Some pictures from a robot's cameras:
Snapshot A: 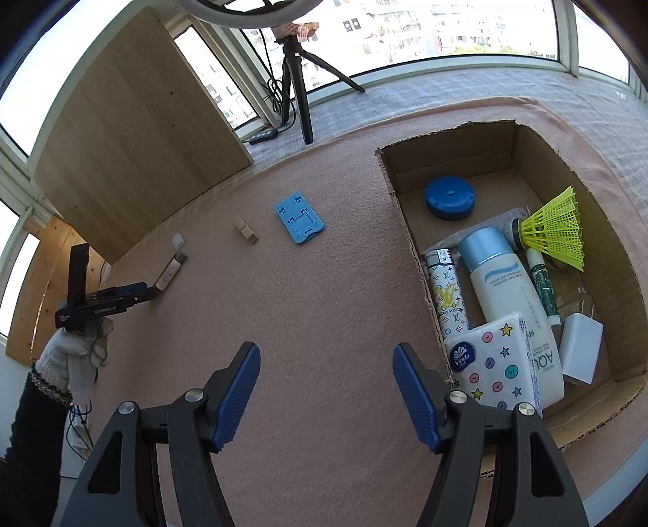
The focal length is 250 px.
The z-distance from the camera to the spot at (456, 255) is 190 mm.
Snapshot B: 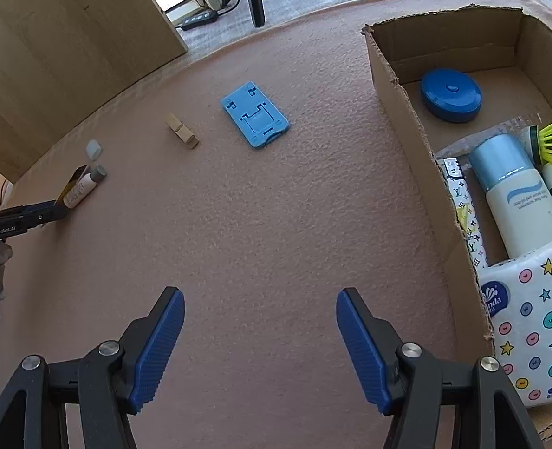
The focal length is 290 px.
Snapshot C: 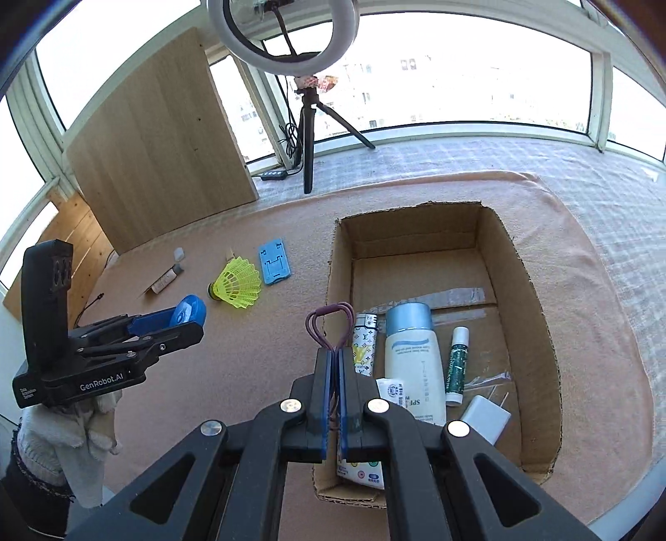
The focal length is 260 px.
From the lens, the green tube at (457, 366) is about 184 mm away.
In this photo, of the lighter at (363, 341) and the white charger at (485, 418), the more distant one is the lighter.
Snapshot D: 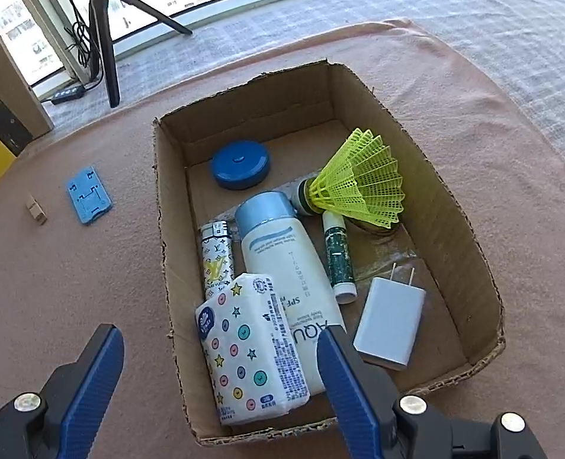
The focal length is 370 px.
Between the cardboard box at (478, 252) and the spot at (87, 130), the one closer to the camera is the cardboard box at (478, 252).
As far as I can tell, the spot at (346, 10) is 483 mm from the camera.
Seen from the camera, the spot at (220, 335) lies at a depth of 189 mm.
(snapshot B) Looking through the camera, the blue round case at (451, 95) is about 161 mm away.
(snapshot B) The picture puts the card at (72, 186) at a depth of 287 mm.
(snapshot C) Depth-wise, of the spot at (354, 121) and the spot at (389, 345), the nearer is the spot at (389, 345).
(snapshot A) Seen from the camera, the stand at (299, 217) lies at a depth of 279 mm.
